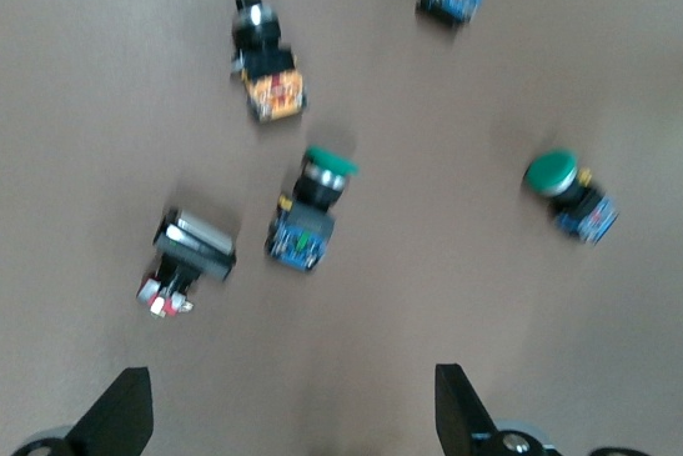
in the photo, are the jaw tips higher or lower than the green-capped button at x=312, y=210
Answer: lower
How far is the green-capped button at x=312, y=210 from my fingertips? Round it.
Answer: around 16 centimeters
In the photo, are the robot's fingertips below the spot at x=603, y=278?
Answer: yes
